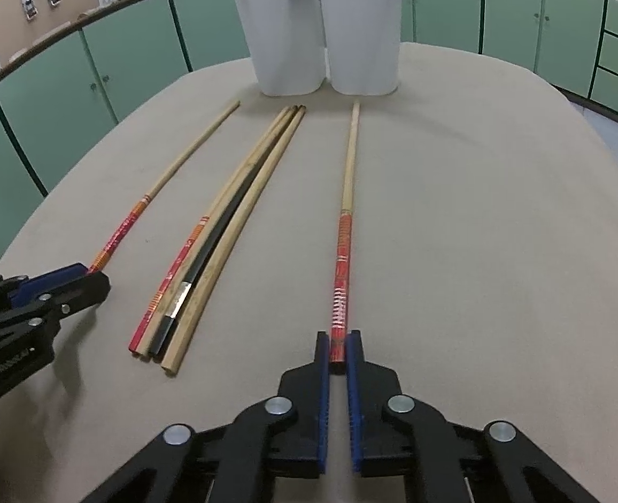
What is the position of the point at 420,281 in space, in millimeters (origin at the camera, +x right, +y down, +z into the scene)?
(49, 13, 138)

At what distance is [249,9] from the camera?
0.747 ft

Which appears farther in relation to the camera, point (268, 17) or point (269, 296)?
point (268, 17)

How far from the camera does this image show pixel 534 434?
3.28 inches

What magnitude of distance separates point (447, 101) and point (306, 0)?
0.505 ft

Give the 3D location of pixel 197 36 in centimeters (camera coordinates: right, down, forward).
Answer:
(-55.8, -102.7, 126.4)

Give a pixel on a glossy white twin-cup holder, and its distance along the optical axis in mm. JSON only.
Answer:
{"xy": [321, 48], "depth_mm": 263}

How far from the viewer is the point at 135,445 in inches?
4.18

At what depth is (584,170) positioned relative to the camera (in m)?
0.170

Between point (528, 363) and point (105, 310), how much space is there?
0.688 ft

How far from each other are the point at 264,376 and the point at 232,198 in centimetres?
11.4

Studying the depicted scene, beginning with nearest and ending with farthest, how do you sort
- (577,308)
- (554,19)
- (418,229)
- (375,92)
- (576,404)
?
(576,404)
(577,308)
(418,229)
(375,92)
(554,19)

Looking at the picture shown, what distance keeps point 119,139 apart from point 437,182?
35.5 centimetres

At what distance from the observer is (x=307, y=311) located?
0.138m

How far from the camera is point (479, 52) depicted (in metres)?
1.580

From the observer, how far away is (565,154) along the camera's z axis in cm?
18.5

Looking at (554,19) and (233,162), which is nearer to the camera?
(233,162)

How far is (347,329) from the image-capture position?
0.129 meters
